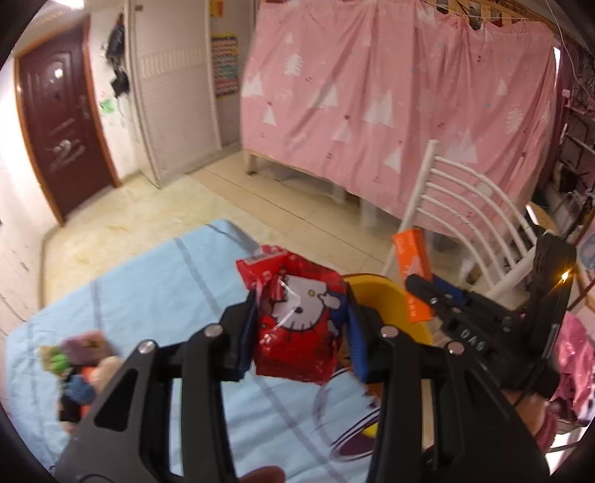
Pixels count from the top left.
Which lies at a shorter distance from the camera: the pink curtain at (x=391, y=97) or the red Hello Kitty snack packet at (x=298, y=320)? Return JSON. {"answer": "red Hello Kitty snack packet"}
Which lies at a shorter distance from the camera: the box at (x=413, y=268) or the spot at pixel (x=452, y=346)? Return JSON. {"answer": "spot at pixel (x=452, y=346)"}
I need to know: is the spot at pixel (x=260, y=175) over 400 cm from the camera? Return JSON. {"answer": false}
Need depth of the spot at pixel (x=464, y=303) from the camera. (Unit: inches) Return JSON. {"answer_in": 6.7}
